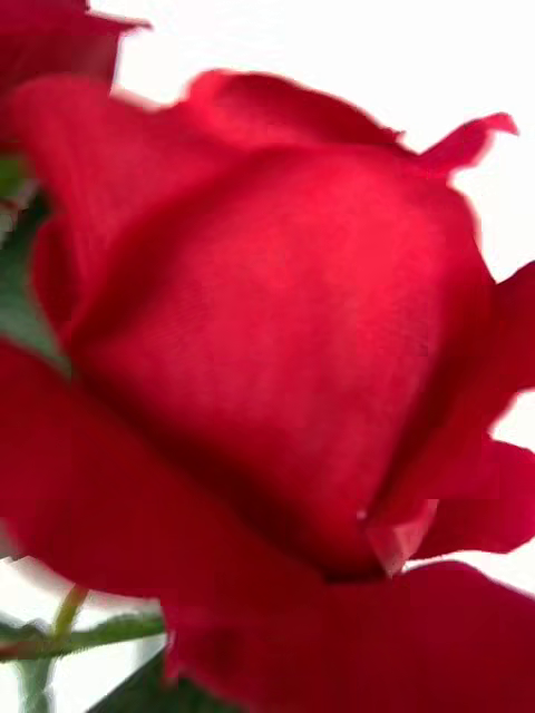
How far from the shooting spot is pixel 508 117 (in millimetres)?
99

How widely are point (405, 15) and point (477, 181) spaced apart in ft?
0.138

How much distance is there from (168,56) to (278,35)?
0.026m

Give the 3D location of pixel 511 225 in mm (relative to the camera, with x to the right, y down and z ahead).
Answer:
(57, -31, 100)

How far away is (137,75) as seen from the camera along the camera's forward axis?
10.3 centimetres

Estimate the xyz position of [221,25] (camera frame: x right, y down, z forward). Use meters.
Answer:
(-0.010, -0.079, 0.102)

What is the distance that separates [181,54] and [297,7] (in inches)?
1.15

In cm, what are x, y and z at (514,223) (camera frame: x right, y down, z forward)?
(5.8, -3.1, 10.0)

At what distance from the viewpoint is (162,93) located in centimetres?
10.2

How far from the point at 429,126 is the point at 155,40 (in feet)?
0.222

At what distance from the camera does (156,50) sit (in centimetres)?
10.3

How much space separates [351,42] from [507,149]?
0.144 ft

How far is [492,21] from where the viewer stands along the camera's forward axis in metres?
0.099

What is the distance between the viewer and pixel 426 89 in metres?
0.100

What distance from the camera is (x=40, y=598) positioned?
0.104 m

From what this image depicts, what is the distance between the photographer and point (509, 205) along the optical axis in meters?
0.100

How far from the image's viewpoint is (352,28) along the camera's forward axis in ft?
0.331

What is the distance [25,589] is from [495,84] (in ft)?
0.531
